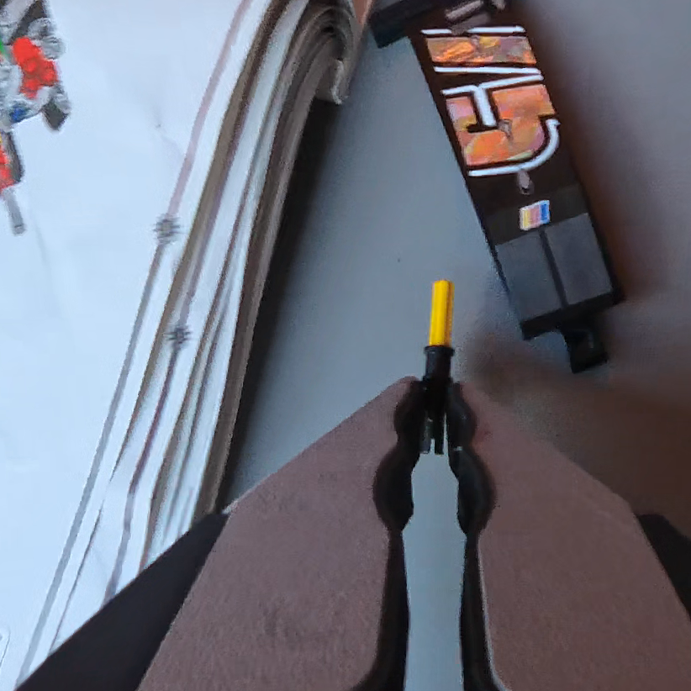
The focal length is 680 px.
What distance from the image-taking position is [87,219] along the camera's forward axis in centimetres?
16.5

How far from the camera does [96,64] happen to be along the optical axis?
16.4 cm

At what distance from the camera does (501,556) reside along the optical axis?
0.270ft

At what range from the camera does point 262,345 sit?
17.9 cm

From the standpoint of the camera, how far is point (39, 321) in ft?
0.556

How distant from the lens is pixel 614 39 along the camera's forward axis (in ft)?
0.557

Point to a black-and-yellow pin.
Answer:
(437, 334)
